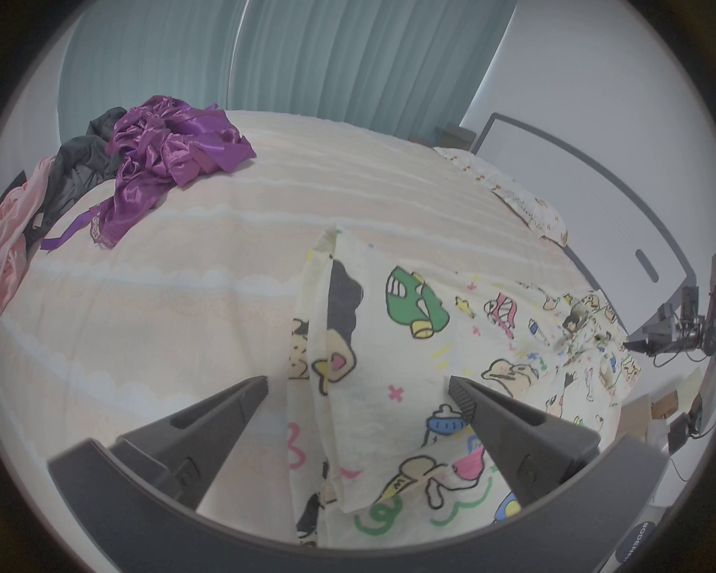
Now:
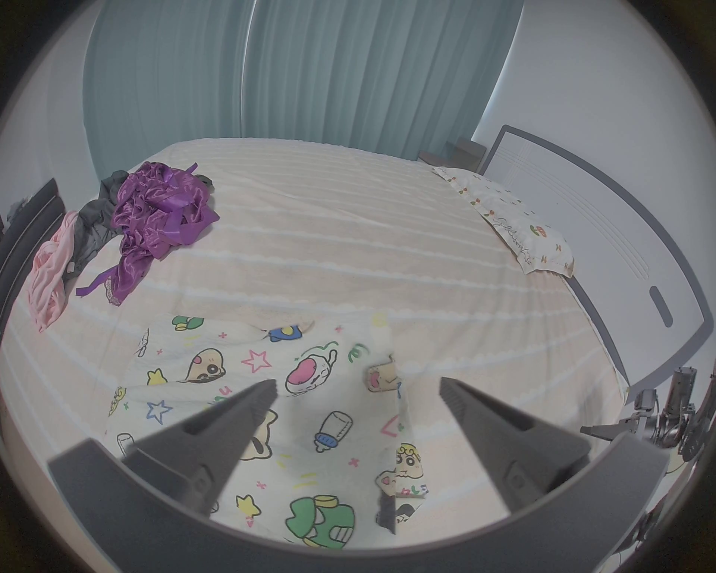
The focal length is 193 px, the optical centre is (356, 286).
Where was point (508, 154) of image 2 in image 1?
[498, 139]
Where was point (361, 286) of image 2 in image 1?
[452, 226]
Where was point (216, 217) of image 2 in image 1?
[253, 154]
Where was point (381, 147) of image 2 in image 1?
[374, 128]
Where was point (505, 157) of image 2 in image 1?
[495, 142]
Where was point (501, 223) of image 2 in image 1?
[509, 195]
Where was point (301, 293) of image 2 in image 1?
[409, 225]
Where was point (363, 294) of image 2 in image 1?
[458, 233]
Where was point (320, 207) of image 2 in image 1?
[367, 160]
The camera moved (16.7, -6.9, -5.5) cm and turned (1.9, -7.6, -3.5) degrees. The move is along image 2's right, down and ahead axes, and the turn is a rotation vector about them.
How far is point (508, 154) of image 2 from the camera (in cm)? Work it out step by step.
Same point in image 1: (498, 139)
Lens distortion: too large to triangulate
Depth by eye ≈ 82.0 cm
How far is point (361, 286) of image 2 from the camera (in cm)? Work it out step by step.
Same point in image 1: (452, 226)
Lens distortion: too large to triangulate
Depth by eye ≈ 29.0 cm
